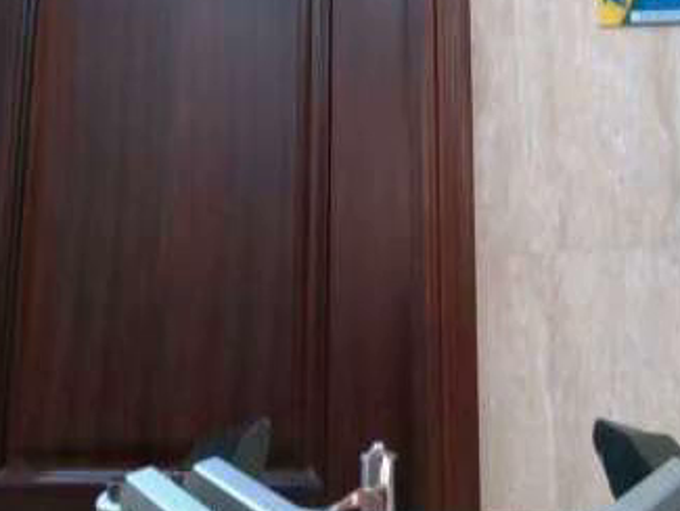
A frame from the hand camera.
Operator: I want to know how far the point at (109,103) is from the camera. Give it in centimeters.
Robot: about 82.8 cm
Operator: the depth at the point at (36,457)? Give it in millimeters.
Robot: about 789 mm
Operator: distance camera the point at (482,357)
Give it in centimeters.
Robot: about 70.8 cm
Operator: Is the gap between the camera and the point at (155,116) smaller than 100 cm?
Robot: yes
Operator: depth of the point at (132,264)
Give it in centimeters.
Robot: about 80.1 cm
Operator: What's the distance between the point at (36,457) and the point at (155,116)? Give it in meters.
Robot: about 0.315 m
